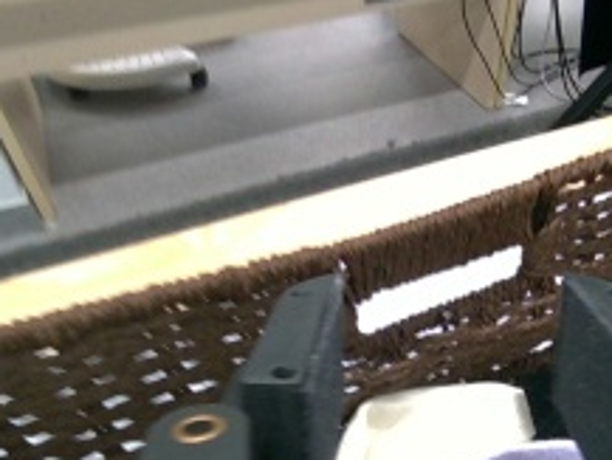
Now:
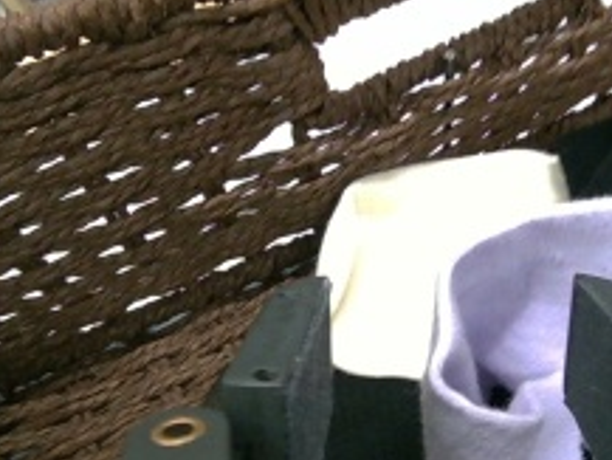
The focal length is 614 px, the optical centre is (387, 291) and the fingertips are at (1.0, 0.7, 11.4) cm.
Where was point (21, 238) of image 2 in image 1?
[115, 431]
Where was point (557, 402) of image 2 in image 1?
out of view
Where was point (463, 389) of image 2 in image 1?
out of view
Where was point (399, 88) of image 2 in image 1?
[408, 334]
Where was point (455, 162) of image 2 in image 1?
[445, 388]
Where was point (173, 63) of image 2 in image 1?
[259, 315]
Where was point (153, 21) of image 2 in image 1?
[255, 290]
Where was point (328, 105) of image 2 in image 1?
[357, 345]
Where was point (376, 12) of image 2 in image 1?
[399, 287]
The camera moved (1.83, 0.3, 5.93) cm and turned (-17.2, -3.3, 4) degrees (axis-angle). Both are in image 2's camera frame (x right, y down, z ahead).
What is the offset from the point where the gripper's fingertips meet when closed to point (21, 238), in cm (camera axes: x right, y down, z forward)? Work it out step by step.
Same point in image 1: (115, 431)
Lens distortion: small
Corrected for the turn = (115, 431) rotated by (17.2, 3.3, -4) degrees = (166, 260)
Shift in x = 166 - 21 = 145 px
Pixels from centre = 166 - 387 = -221 px
Depth = (focal length * move right - pixels from centre * move ahead) / shift = (614 * 1.83 - (-221) * 5.93) / 145 = (1123.62 - (-1310.53)) / 145 = 2434.15 / 145 = 16.8 cm
Right of the camera = (x - centre x) * depth / focal length = (21 - 387) * 16.8 / 614 = -10.0 cm
Down from the camera = (y - centre y) * depth / focal length = (238 - 291) * 16.8 / 614 = -1.5 cm
Offset = (right, down, depth) - fingertips = (-10.0, -1.5, 16.8) - (1.0, 0.7, 11.4) = (-11.0, -2.2, 5.4) cm
Between the fingers? no
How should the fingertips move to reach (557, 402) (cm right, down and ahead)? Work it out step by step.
Same point in image 1: out of view, so can't triangulate
Estimated depth ≈ 13.1 cm
Right of the camera = (x - centre x) * depth / focal length = (557 - 387) * 13.1 / 614 = 3.6 cm
Down from the camera = (y - centre y) * depth / focal length = (402 - 291) * 13.1 / 614 = 2.4 cm
Offset = (right, down, depth) - fingertips = (3.6, 2.4, 13.1) - (1.0, 0.7, 11.4) = (2.6, 1.7, 1.7) cm
Between the fingers? no
